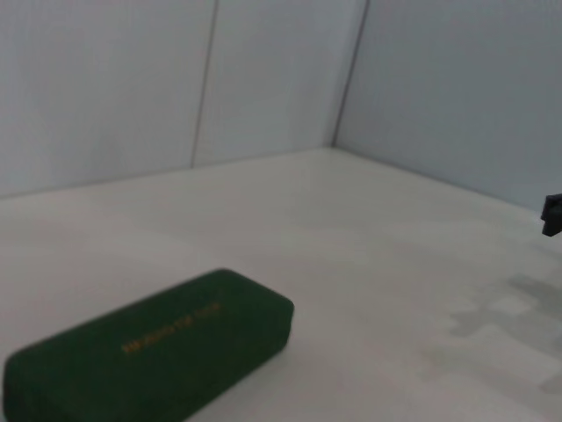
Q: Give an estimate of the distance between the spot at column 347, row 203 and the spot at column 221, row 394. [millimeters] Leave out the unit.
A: 421
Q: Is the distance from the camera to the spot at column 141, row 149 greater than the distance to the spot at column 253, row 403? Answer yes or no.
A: yes
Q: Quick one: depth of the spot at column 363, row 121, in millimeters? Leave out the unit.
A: 959
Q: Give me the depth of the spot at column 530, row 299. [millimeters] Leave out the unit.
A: 503
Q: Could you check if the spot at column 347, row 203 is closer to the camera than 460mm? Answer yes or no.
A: no
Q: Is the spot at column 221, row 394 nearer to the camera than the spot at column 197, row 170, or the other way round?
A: spot at column 221, row 394
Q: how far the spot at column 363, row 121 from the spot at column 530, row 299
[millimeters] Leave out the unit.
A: 523
